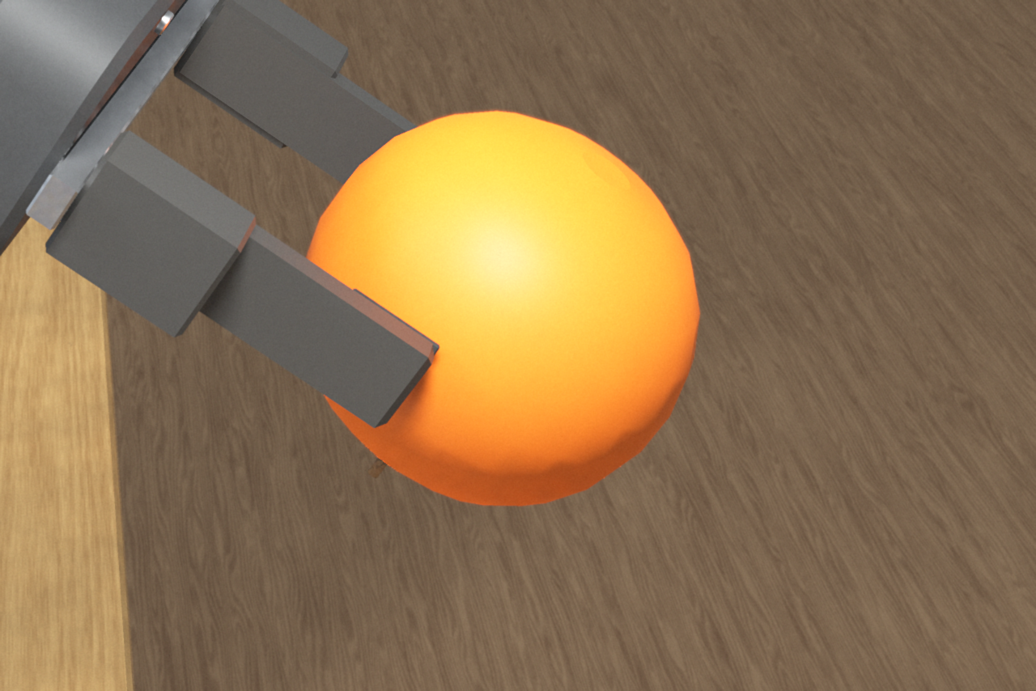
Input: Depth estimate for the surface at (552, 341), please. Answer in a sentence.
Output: The camera is 19.8 inches from the surface at (552, 341).
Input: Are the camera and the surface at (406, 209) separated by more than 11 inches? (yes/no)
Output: Yes
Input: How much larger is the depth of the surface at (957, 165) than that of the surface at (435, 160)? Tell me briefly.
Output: by 125.8 inches
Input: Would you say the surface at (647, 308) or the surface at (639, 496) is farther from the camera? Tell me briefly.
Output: The surface at (639, 496), by depth.
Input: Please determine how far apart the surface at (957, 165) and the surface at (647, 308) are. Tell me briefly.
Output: roughly 128.3 inches
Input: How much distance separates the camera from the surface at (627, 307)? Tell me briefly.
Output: Depth: 20.1 inches.
